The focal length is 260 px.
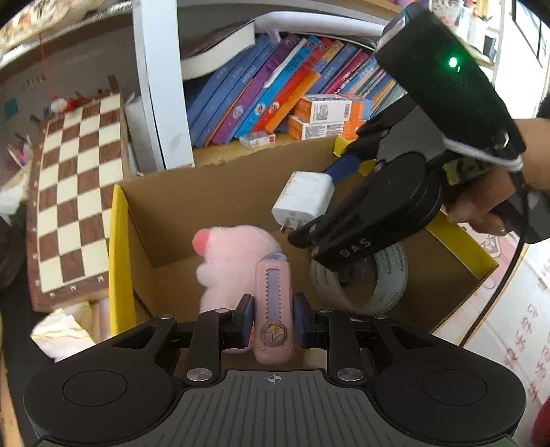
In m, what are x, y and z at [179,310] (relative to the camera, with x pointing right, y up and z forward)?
(-0.097, -0.074, 0.239)

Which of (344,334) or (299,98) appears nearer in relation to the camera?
(344,334)

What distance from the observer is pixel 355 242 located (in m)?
0.132

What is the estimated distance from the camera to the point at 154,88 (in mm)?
238

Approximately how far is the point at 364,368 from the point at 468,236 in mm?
157

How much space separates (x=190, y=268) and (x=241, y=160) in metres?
0.132

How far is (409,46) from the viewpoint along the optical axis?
0.063 metres

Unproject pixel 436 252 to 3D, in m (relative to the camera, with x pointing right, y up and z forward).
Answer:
(0.136, -0.013, 0.187)

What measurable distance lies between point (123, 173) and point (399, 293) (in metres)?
0.312

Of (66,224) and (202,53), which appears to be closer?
(66,224)

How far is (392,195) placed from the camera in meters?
0.116

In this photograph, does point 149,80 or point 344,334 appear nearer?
point 344,334

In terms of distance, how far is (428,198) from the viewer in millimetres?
101

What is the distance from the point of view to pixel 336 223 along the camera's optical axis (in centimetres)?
15.6

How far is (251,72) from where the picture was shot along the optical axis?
357 mm

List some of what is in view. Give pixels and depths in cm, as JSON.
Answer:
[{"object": "white charger plug", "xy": [304, 201], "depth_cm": 22.3}, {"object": "pink plush toy", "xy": [237, 254], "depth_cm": 20.0}, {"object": "pink utility knife", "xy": [273, 302], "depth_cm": 14.5}, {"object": "chessboard", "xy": [75, 192], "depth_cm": 22.4}, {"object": "white post", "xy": [157, 86], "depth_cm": 23.8}, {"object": "open cardboard box", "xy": [117, 247], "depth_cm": 14.5}]

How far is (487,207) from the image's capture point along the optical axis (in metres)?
0.108
